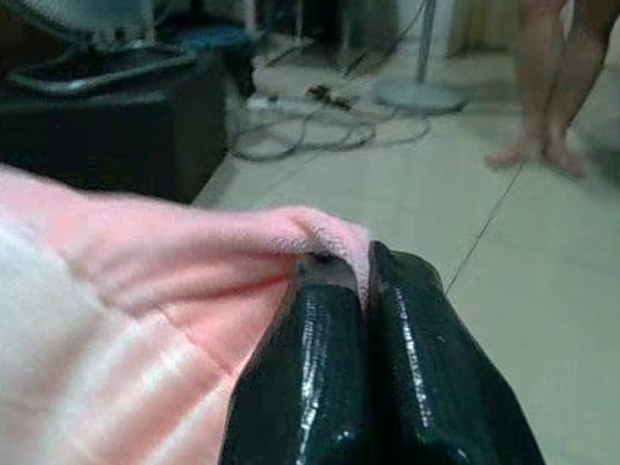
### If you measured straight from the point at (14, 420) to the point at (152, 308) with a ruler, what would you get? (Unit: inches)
Roughly 1.4 inches in a straight line.

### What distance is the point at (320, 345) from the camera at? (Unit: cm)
Close to 6.5 centimetres.

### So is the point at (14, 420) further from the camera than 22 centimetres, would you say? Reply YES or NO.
NO

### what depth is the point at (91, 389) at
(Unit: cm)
Roughly 10.8 centimetres.

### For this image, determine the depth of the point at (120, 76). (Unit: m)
Close to 1.107 metres.

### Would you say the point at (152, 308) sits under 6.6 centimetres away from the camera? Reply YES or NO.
NO

